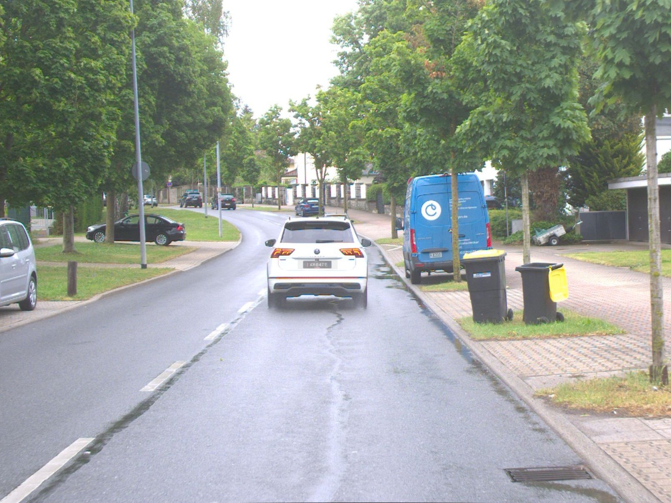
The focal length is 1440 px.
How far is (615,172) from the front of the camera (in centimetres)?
6654

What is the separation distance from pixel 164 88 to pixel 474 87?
2100cm

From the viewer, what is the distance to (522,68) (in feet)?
66.2

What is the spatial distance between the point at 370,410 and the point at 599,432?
2.26m

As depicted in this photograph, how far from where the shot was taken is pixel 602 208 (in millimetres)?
68198

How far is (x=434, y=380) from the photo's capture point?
14659 mm

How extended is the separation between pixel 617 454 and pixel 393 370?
617 cm

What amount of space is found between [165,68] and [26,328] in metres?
29.4

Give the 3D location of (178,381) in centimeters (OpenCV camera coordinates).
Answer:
(-157, 129, 1436)

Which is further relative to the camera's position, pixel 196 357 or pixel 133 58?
pixel 133 58

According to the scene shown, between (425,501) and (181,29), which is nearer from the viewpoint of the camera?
(425,501)

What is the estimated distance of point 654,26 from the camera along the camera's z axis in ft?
35.9

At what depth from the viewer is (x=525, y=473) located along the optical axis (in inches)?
359

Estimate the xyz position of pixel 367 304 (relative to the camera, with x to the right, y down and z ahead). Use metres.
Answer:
(0.51, 0.84, 23.07)

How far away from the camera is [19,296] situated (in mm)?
23902

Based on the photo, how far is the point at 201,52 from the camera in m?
51.0

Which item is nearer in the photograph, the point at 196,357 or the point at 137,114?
the point at 196,357

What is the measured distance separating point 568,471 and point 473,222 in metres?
25.1

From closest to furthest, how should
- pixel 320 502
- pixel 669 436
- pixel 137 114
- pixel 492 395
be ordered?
pixel 320 502 < pixel 669 436 < pixel 492 395 < pixel 137 114

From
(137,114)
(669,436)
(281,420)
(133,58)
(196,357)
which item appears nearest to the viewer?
(669,436)

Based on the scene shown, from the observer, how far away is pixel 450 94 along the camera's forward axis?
30.8 meters

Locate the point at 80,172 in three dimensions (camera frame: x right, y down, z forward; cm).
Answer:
(-712, -221, 4028)

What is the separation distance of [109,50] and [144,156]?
11.6 meters
